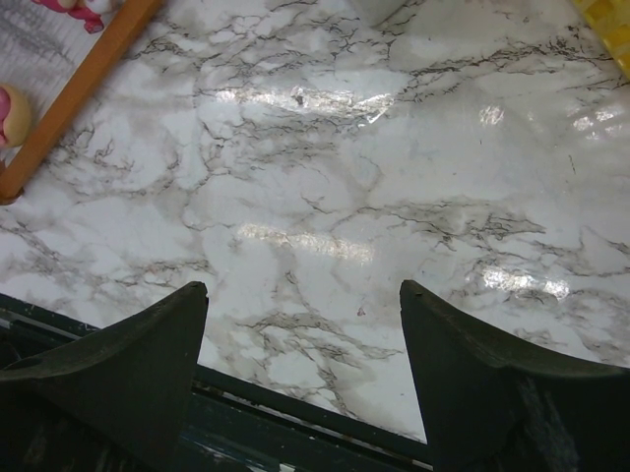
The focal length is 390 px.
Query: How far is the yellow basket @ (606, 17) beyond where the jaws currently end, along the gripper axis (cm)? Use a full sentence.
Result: The gripper's remaining advance to be level with the yellow basket @ (606, 17) is 14.3 cm.
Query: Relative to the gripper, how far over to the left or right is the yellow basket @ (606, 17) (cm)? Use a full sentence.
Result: The TCP must translate sideways to align with the yellow basket @ (606, 17), by 16.4 cm right.
